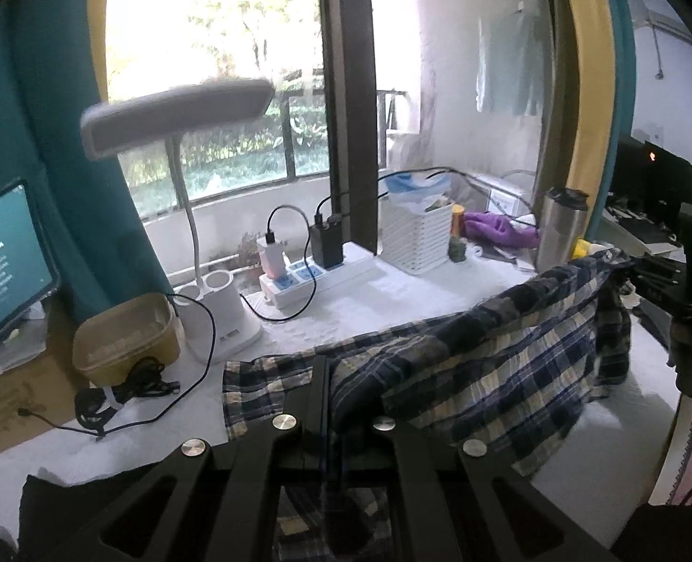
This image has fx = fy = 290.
Which is nearer in depth, the spot at (96, 350) or the spot at (294, 430)? Answer in a sentence.
Answer:
It looks like the spot at (294, 430) is nearer.
How far is the white table @ (383, 295) away from the spot at (109, 309)? Answer in a sentence.
Answer:
I get 433 millimeters.
Pick the nearer of the tan bowl and the spot at (320, 430). Tell me briefly.
Answer:
Should be the spot at (320, 430).
What's the 3D distance the spot at (211, 157) to the white lamp @ (222, 319)? Answer in a sentence.
Answer:
I'd say 270 millimeters.
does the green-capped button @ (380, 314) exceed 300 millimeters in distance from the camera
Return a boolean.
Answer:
This photo doesn't show any green-capped button.
